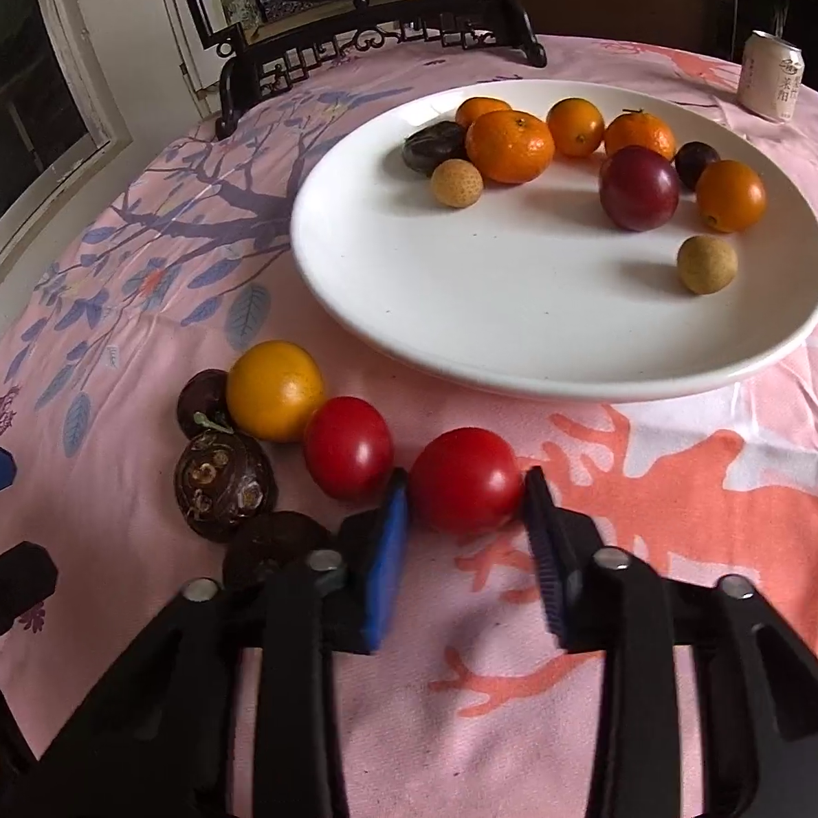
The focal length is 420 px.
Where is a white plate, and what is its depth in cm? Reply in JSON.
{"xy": [508, 309], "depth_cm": 16.1}
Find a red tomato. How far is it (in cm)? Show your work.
Position in the image: (348, 447)
Edge pixels: (339, 396), (358, 501)
Size in the image = √((358 − 339)² + (501 − 396)²) = 107 px
True size ≈ 3.2 cm
Distance = focal length × true size / size in the image = 420 × 3.2 / 107 = 12.6 cm
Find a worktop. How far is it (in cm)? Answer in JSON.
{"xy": [783, 544], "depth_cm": 10.1}
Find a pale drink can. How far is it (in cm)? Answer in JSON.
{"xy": [772, 76], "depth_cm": 24.5}
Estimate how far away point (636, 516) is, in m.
0.117
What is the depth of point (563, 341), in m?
0.149
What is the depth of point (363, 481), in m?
0.118
